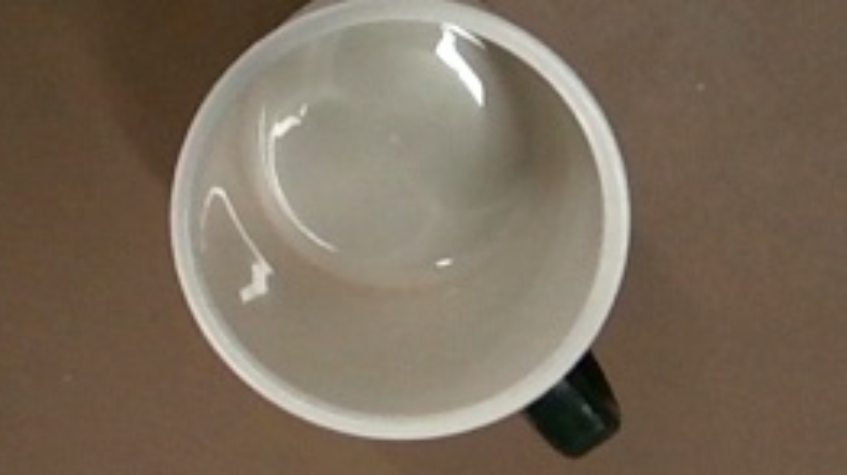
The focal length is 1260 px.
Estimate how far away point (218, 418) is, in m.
0.35
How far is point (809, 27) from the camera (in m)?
0.33
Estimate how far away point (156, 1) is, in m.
0.33
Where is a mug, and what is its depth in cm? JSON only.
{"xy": [399, 208], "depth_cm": 33.9}
